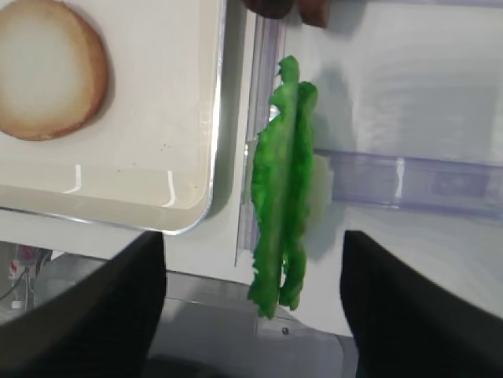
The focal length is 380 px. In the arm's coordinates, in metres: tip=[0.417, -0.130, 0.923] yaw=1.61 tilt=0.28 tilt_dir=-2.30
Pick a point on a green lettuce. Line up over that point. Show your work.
Green lettuce: pixel (282, 182)
Where the gripper would land: (261, 237)
Error right in the image ≈ 0.007 m
Error up in the image ≈ 0.019 m
Image right, in the arm's axes = (cos(yaw), sin(yaw)) = (cos(1.61), sin(1.61)) = (-0.039, 0.999)
Image up, in the arm's axes = (-sin(yaw), cos(yaw)) = (-0.999, -0.039)
Move = error right * image right + error up * image up = 0.007 * (-0.039, 0.999) + 0.019 * (-0.999, -0.039) = (-0.019, 0.006) m
Goal = tip + move = (0.417, -0.130) + (-0.019, 0.006) = (0.398, -0.124) m
Length of the move = sqrt((-0.019)^2 + 0.006^2) = 0.01992 m
Already lined up (within 0.02 m)? 0.01992 < 0.02, so yes
